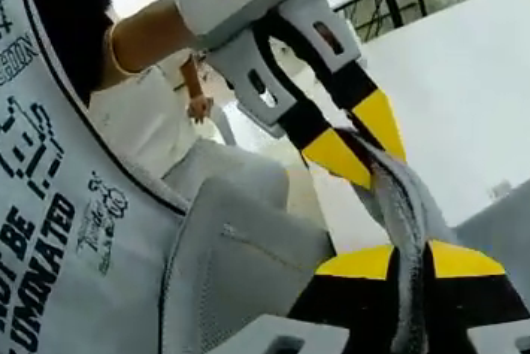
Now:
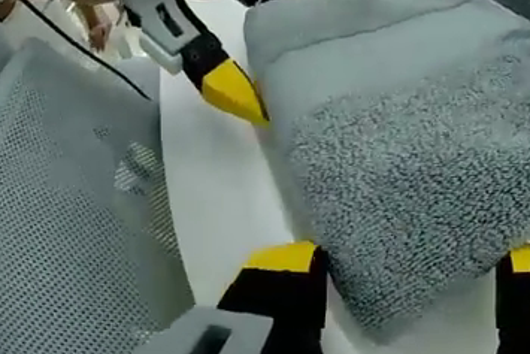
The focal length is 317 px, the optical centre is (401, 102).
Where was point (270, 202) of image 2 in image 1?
hidden
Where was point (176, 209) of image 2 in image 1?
hidden
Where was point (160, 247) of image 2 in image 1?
hidden
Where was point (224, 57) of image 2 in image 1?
moved
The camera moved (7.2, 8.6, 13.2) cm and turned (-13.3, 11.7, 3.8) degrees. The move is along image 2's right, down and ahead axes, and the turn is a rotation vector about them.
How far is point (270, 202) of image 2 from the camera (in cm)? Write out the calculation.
In image 1: hidden, so can't triangulate
Estimated depth ~ 16.1 cm
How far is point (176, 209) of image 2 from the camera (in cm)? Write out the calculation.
In image 1: hidden, so can't triangulate
Estimated depth ~ 16.5 cm
